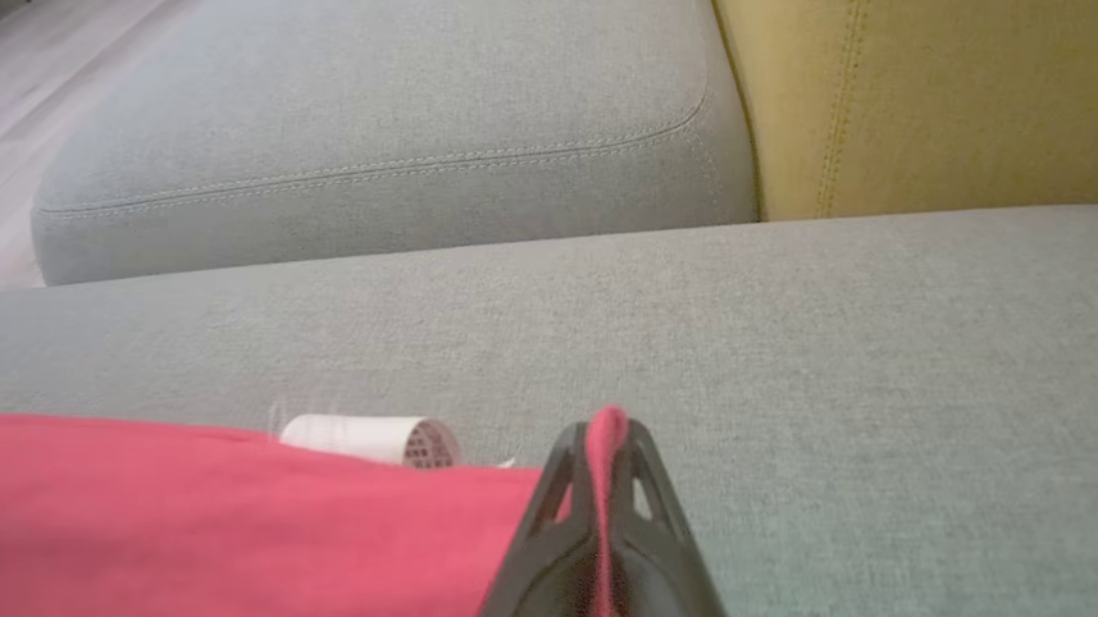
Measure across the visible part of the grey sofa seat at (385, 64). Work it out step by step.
Physical size ≈ 49.3 cm
Edge pixels: (117, 89), (719, 35)
Size in pixels = √((719 − 117)² + (89 − 35)²) = 604 px
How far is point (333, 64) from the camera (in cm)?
46.7
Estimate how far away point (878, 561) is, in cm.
16.2
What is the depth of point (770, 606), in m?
0.16
